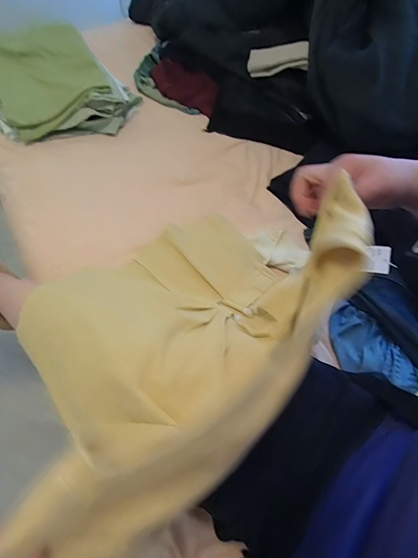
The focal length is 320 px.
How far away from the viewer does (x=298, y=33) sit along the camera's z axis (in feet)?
2.278

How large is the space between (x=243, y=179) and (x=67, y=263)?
0.425 metres

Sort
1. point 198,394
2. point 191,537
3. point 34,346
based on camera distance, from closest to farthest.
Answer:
point 198,394, point 191,537, point 34,346

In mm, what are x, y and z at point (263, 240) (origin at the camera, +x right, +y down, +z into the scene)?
(110, -79, 645)

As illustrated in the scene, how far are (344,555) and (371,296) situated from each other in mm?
411

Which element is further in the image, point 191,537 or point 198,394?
point 191,537

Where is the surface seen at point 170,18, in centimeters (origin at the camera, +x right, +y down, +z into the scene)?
(-10.6, -71.6, 86.9)

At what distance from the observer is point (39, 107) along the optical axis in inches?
30.49

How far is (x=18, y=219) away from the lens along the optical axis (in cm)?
71.7

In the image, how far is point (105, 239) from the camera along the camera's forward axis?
0.682m

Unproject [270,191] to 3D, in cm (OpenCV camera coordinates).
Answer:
(14.2, -20.2, 73.2)

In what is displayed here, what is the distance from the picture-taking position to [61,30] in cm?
86.3

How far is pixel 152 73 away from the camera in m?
0.879

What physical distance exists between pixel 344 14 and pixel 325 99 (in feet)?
0.474

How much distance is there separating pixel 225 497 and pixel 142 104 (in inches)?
35.25

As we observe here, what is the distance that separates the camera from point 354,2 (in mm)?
584

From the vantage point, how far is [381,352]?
522 mm

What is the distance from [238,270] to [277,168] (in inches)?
12.43

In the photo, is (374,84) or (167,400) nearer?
(167,400)

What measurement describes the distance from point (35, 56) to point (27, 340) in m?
0.772

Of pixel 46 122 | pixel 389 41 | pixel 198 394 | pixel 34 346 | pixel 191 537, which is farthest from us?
pixel 46 122

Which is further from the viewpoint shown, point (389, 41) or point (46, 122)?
point (46, 122)

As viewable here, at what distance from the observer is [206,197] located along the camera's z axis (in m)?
0.705
